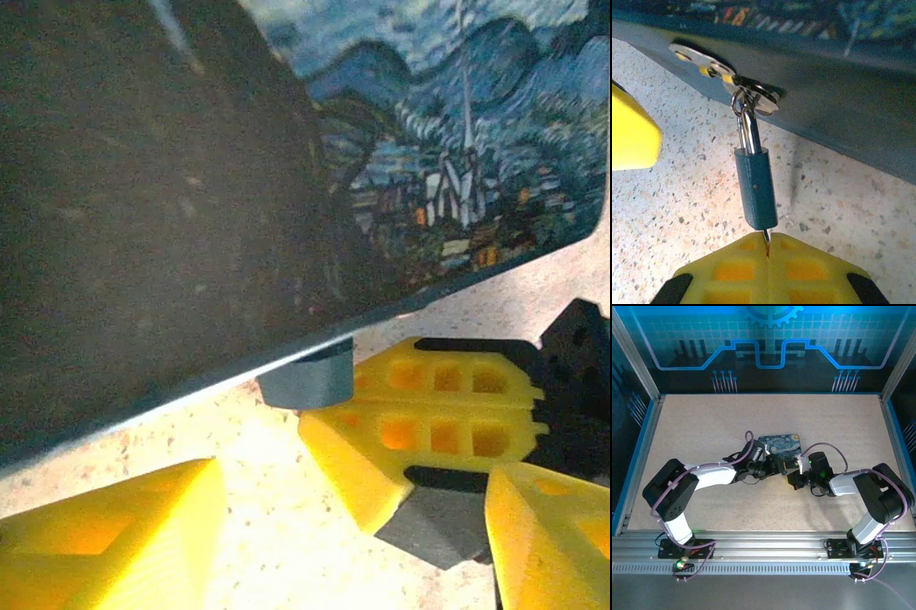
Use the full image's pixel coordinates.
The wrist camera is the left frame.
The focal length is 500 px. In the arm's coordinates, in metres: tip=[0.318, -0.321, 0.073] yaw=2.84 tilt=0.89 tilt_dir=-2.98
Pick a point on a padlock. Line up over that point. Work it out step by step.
Padlock: at (308, 379)
Where the gripper would land: (189, 411)
Offset right in the image ~ 0.017 m
Offset up in the image ~ 0.012 m
Image right, in the arm's axes = (cos(yaw), sin(yaw)) = (cos(2.84), sin(2.84)) = (-0.955, 0.297)
Image up, in the arm's axes = (-sin(yaw), cos(yaw)) = (-0.297, -0.955)
Move = offset right * image right + offset up * image up = 0.017 * (-0.955, 0.297) + 0.012 * (-0.297, -0.955) = (-0.020, -0.006) m
Target = tip + move = (0.318, -0.321) + (-0.020, -0.006) = (0.298, -0.327) m
Distance to move = sqrt((-0.020)**2 + (-0.006)**2) = 0.021 m
Already lined up (within 0.02 m)? 0.021 >= 0.02, so no
